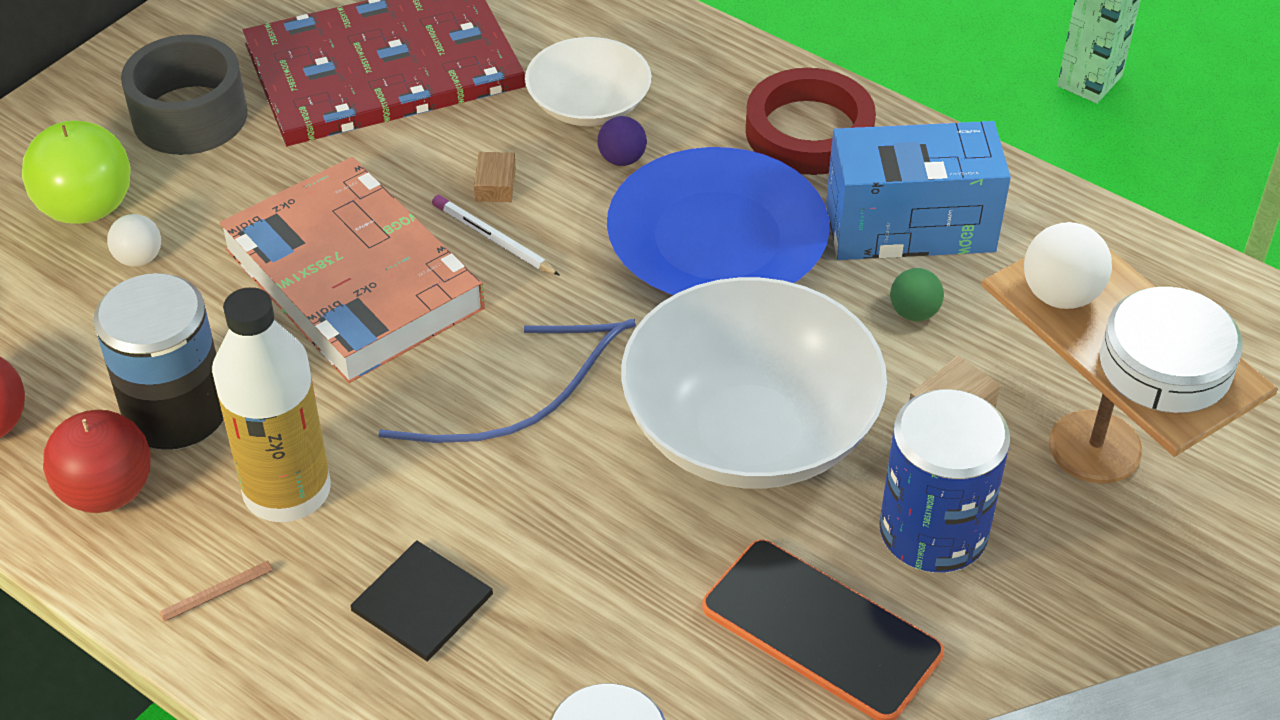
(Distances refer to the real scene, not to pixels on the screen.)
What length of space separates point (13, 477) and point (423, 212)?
0.377m

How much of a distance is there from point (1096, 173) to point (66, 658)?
1625 millimetres

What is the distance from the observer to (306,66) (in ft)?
5.369

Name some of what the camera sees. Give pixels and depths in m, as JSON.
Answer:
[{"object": "can", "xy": [1170, 350], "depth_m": 1.233}, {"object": "bowl", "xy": [588, 80], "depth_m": 1.644}]

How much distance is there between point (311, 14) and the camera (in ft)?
5.521

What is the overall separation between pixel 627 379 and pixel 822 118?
0.377m

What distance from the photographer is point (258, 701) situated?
1243 mm

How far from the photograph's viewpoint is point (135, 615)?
1.287m

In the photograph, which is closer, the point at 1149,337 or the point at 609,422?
the point at 1149,337

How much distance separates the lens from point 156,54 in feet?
5.269

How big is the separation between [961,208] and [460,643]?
509 millimetres

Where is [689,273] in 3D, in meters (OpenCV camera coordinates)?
(0.038, -0.066, 1.492)

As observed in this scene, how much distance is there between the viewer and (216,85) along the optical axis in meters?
1.637

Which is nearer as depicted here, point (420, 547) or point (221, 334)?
point (420, 547)

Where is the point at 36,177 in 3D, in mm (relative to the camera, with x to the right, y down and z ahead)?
(-458, -138, 1484)

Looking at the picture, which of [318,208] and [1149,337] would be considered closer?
[1149,337]

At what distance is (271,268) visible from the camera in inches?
57.50

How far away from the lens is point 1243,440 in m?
1.388
